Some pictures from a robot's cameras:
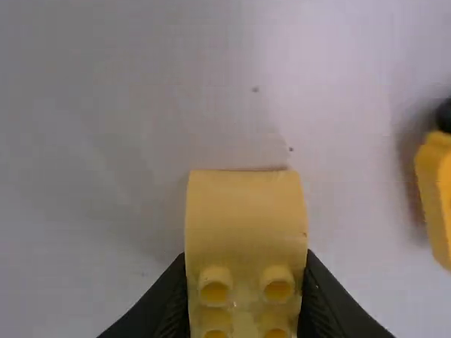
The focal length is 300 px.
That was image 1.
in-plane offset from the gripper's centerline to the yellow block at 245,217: Left: 0 mm, up: 27 mm.
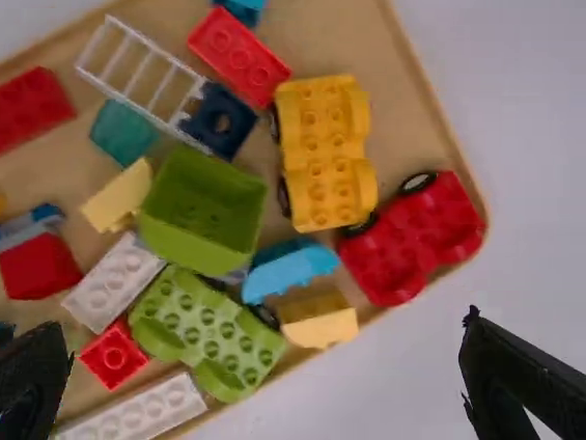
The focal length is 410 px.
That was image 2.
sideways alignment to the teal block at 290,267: Right: 17 mm.
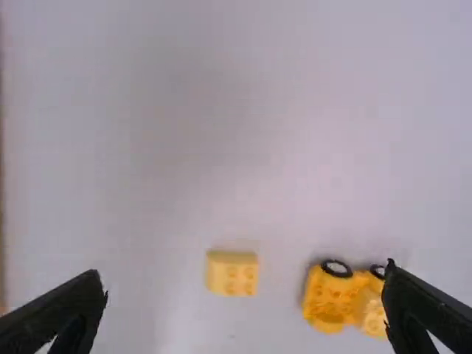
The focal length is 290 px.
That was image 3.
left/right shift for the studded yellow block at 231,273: Left: 10 mm.
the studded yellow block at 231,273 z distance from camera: 254 mm.
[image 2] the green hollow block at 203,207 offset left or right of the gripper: Left: 36 mm.
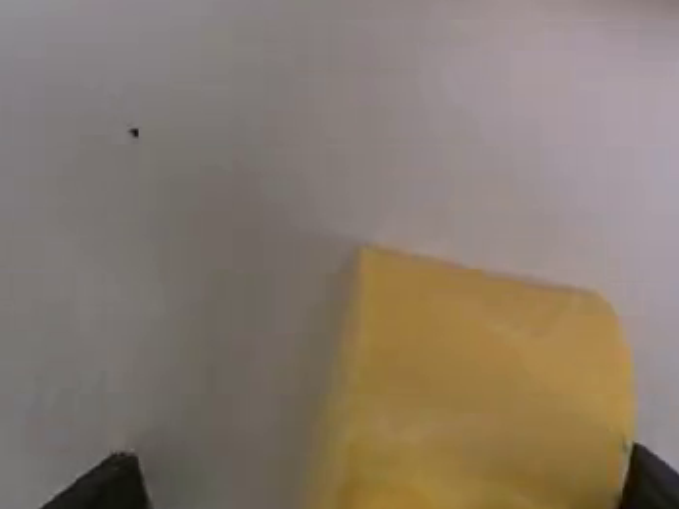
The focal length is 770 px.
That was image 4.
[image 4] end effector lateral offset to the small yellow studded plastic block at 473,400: Right: 9 mm.
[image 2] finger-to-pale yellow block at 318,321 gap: 171 mm.
